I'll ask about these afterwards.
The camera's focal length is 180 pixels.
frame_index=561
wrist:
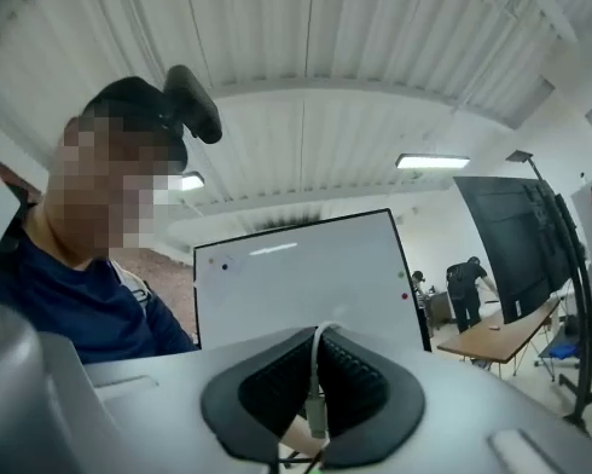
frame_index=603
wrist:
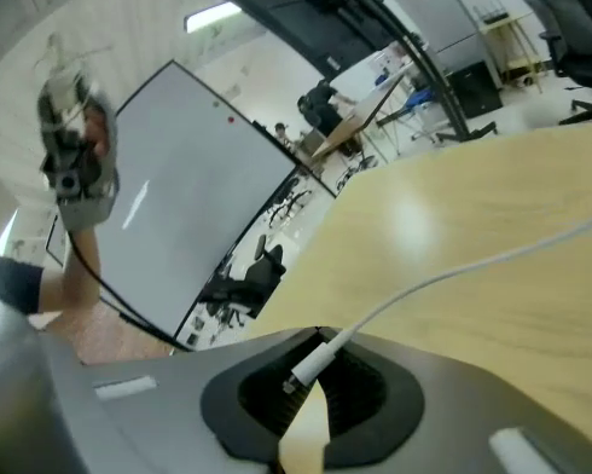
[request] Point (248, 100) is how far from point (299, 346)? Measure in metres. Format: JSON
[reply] {"answer_m": 5.25}
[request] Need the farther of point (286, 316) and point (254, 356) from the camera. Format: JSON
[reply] {"answer": "point (286, 316)"}
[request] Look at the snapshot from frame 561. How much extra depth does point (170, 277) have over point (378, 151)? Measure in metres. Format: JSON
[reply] {"answer_m": 1.30}
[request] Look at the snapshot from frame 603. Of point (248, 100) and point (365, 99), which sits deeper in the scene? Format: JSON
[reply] {"answer": "point (248, 100)"}
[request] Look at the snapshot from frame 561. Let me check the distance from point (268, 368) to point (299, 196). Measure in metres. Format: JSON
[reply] {"answer_m": 2.89}
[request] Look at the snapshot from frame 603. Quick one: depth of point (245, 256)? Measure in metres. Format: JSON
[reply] {"answer_m": 3.30}
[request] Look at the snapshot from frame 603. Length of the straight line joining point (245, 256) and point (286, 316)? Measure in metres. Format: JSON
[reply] {"answer_m": 3.08}
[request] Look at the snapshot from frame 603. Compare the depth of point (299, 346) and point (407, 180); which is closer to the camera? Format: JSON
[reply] {"answer": "point (299, 346)"}
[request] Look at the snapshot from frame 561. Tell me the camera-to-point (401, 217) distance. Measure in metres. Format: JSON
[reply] {"answer_m": 4.38}
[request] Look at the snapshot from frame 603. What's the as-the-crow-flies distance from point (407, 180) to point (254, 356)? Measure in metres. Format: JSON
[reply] {"answer_m": 0.38}
